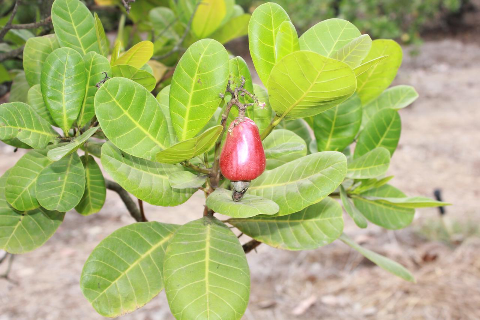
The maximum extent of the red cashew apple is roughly 89 mm.
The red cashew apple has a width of 47 mm.
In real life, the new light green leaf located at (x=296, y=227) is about 137 mm long.
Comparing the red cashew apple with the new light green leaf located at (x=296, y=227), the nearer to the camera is the red cashew apple.
